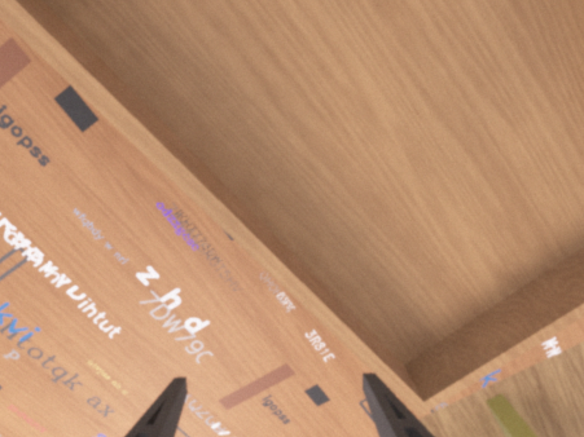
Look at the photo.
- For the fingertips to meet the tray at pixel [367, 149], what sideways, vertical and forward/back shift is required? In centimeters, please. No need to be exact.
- 4 centimetres right, 9 centimetres up, 4 centimetres forward.
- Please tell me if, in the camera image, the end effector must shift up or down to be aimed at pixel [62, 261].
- Up.
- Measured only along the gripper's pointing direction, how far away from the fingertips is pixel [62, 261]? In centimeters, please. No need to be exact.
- Roughly 5 centimetres.
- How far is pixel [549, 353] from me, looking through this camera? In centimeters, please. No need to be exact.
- Roughly 21 centimetres.
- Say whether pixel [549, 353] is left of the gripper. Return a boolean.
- False
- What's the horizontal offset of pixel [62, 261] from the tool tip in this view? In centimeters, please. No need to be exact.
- 11 centimetres left.
